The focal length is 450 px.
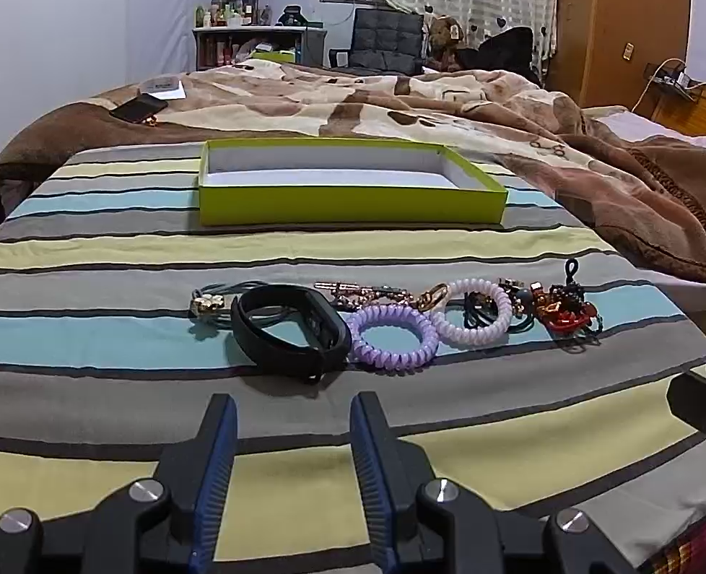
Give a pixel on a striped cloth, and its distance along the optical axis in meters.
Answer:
(94,330), 0.217 meters

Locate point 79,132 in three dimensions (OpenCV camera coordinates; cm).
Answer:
(-53.9, -31.7, 72.8)

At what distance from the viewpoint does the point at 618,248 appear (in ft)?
2.116

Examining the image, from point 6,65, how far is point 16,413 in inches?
66.99

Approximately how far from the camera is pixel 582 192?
0.787 meters

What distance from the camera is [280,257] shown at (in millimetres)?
305

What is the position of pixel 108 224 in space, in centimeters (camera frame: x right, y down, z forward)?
(-20.0, -5.2, 32.4)

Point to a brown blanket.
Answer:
(442,113)

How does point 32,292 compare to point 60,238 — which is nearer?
point 32,292

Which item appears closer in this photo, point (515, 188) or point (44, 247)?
point (44, 247)

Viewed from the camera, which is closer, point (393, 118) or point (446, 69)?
point (393, 118)

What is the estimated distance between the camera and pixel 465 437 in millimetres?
185

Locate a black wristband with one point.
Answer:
(289, 333)

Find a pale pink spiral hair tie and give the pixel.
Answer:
(475, 313)

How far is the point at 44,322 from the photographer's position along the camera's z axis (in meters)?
0.214

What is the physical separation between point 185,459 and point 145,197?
0.357 meters

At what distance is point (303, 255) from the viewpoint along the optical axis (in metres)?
0.312

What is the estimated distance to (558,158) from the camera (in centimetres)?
96.1

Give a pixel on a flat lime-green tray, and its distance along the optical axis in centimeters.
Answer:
[349, 209], 36.3 centimeters

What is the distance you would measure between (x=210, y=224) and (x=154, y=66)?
2266 mm

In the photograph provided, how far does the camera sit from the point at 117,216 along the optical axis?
337 millimetres

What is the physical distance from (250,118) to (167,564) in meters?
0.977

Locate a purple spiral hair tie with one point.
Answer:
(392, 338)
